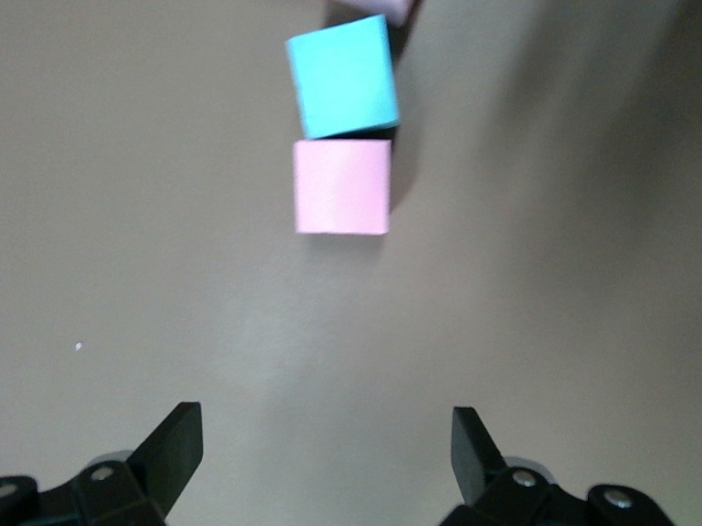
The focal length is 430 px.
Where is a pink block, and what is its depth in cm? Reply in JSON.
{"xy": [343, 186], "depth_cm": 27.6}
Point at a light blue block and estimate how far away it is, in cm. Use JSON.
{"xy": [343, 78], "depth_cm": 26.2}
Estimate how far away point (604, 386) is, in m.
0.360
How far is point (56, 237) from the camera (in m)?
0.379
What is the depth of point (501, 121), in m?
0.312
